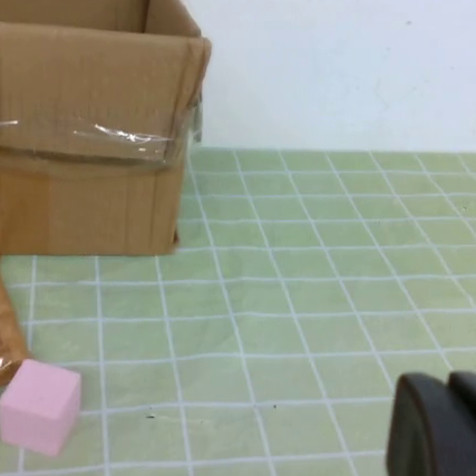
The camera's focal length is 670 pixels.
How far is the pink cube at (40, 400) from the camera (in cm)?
38.5
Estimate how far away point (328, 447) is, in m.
0.428
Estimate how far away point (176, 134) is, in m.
0.478
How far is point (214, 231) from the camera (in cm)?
59.8
